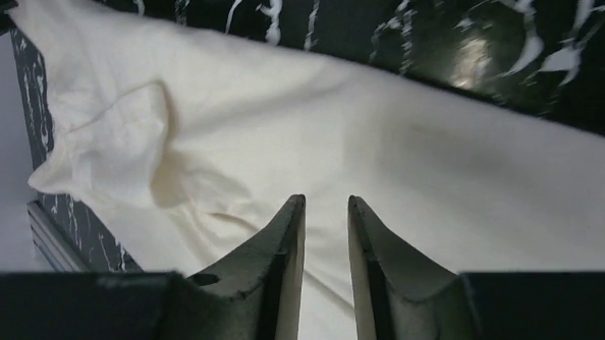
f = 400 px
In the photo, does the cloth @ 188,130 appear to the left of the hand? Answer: Yes
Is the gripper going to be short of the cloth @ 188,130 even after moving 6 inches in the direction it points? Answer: No
